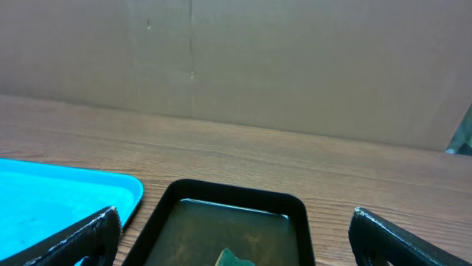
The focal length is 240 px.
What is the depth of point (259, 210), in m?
0.347
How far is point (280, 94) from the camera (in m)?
0.593
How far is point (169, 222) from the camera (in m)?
0.317
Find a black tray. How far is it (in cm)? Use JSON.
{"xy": [210, 217], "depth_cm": 33.3}
